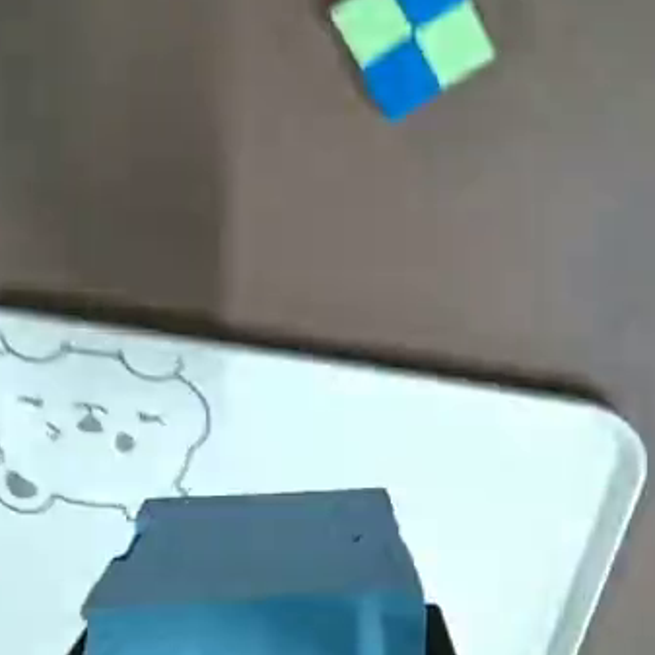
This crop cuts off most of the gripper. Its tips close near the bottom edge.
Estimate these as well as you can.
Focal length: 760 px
Compared with the fingertips, the blue foam block at (255, 646) sits off to the side by 0.1 centimetres left.
